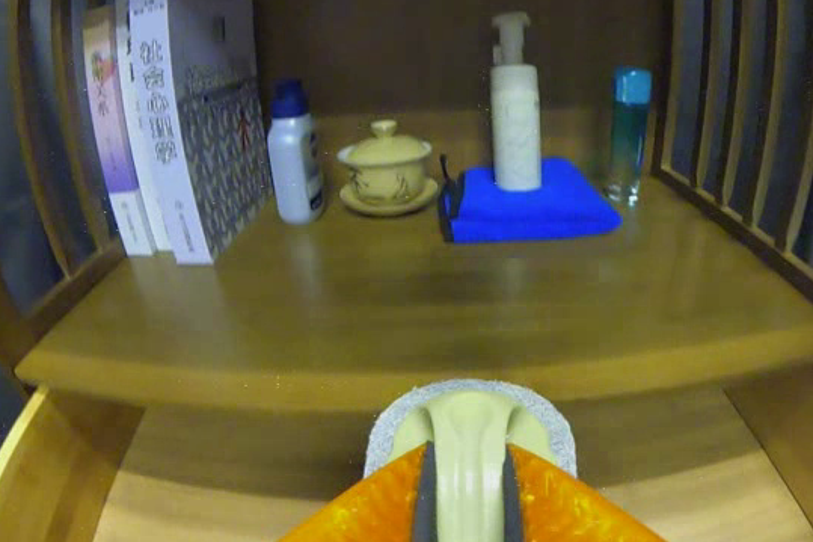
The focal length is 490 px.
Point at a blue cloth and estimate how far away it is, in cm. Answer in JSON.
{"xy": [528, 207], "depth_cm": 40.6}
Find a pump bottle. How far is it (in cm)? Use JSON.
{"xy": [518, 109], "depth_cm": 43.1}
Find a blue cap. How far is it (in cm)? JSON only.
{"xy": [291, 100], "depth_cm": 38.0}
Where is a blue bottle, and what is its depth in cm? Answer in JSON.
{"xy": [631, 124], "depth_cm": 43.6}
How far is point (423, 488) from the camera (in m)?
0.108
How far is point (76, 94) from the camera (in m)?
0.280
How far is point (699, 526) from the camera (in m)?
0.245
